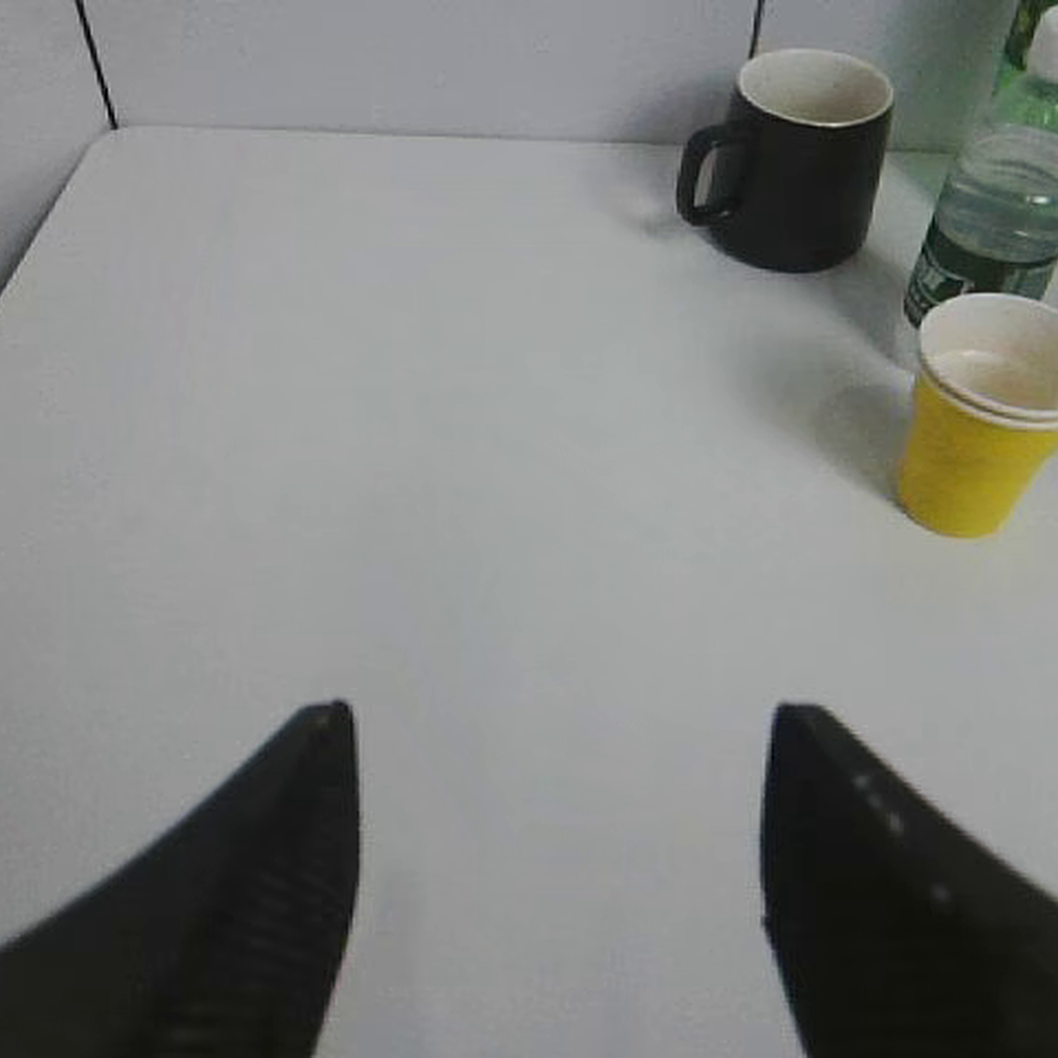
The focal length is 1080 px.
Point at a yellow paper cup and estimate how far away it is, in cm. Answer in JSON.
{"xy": [997, 417], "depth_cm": 40.8}
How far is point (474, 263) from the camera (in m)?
0.592
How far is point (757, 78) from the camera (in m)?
0.589
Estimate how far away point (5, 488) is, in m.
0.467
